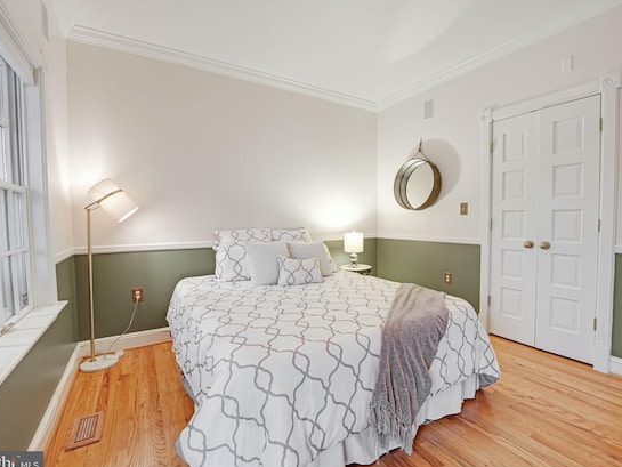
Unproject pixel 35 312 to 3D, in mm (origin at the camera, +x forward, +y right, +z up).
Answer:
(1907, -1557, -449)

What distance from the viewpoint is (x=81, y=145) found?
2704 millimetres

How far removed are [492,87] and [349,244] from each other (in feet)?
6.99

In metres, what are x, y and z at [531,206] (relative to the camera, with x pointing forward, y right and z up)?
(2.62, 1.90, 0.24)

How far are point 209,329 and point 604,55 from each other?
10.6 ft

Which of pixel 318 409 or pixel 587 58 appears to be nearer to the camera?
pixel 318 409

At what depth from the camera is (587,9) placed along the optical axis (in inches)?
87.0

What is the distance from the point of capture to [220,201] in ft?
10.8

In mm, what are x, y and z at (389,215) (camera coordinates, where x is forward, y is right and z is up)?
(4103, 1046, 239)

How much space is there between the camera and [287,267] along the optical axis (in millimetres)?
2595

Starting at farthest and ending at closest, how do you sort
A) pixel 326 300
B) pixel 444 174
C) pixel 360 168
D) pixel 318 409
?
pixel 360 168
pixel 444 174
pixel 326 300
pixel 318 409

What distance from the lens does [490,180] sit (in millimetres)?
2905

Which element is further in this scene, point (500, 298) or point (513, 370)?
point (500, 298)

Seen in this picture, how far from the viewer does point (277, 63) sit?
317 cm

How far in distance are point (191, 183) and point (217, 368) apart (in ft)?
7.31

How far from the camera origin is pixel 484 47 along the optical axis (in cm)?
279

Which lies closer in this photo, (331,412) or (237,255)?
(331,412)

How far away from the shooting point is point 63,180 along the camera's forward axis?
2481mm

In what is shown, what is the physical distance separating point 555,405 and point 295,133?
3.31 metres

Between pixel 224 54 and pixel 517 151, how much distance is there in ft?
9.27

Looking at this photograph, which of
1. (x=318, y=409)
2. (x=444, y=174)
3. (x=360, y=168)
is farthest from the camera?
(x=360, y=168)

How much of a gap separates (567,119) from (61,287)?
3927mm

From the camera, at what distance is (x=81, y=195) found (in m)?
2.73
